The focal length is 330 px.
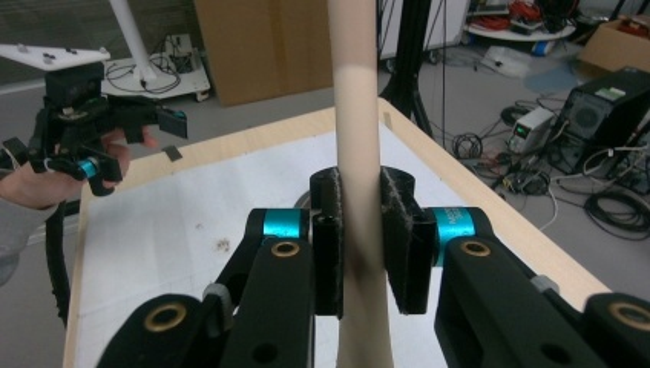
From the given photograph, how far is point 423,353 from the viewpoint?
0.333 meters

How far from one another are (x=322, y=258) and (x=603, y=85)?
1.760 m

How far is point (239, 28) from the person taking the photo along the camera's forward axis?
1.712 meters

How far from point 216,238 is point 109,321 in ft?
0.477

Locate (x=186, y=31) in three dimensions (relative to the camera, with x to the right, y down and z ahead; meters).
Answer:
(-0.926, -1.017, 2.216)

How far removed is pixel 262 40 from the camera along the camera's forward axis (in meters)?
1.789

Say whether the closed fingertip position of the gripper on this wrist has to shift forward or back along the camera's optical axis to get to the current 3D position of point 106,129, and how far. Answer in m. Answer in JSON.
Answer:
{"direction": "forward", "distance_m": 0.241}

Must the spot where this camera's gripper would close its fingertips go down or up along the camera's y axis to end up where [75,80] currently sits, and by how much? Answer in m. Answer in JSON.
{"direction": "up", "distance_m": 0.104}

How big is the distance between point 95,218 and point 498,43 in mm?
2995

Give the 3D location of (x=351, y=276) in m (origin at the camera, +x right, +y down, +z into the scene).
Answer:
(0.008, 0.027, 0.097)

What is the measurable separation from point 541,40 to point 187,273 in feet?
9.571

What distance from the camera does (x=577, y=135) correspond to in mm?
1396

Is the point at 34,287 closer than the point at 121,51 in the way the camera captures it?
Yes

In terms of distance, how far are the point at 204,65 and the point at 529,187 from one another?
6.572 feet

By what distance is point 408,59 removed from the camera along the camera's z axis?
53.99 inches

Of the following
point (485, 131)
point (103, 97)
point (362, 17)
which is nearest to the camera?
point (362, 17)

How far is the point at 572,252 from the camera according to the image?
122.3 centimetres

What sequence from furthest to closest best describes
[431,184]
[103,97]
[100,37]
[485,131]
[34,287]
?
1. [100,37]
2. [485,131]
3. [34,287]
4. [431,184]
5. [103,97]

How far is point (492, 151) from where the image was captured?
1.654m

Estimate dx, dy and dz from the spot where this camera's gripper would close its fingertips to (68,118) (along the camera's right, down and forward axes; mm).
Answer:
(-254, -68, 204)

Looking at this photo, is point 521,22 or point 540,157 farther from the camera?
point 521,22

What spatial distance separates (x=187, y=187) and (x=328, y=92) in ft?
5.482

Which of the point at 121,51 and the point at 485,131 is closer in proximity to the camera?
the point at 485,131

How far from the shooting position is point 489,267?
0.061 metres

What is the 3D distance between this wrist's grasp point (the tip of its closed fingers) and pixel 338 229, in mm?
38

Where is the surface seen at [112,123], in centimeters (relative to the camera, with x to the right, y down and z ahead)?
(-22.9, -6.5, 35.7)

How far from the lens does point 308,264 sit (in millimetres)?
63
